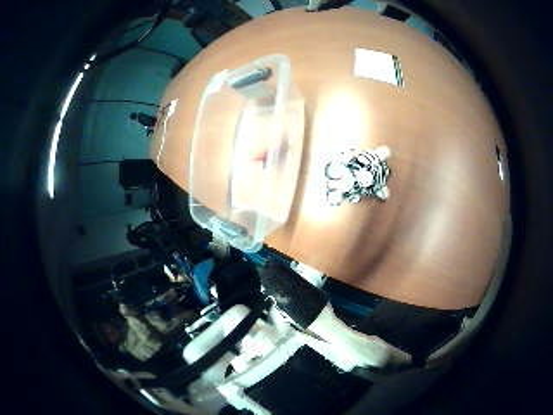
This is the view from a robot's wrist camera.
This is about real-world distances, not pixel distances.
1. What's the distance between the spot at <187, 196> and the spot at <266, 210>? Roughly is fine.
280 cm.
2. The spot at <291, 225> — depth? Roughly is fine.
41 cm.
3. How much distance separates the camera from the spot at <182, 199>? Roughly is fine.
255 cm.
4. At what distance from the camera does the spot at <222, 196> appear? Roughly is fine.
47 cm.
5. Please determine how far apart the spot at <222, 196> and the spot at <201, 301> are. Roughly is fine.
70 cm.
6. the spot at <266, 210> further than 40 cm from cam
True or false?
False.
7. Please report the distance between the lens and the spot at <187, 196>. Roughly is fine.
239 cm.
